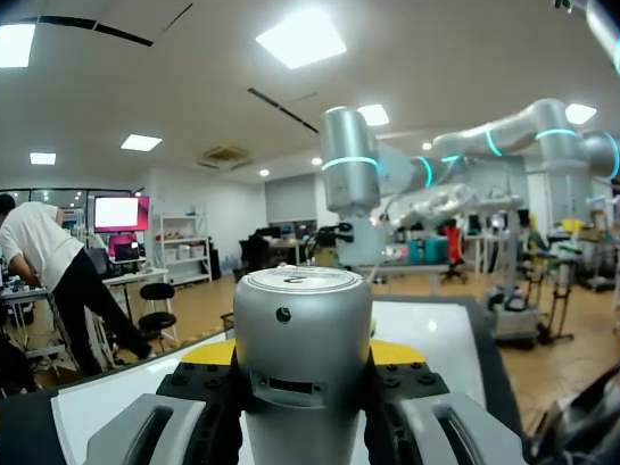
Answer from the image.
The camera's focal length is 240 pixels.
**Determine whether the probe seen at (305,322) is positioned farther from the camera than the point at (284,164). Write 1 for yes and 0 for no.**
0

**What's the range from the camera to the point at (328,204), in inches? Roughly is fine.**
16 in

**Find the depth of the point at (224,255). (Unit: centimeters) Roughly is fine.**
549 cm

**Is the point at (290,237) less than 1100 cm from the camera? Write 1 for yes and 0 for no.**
1

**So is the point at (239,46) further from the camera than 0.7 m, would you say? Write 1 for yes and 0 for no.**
1

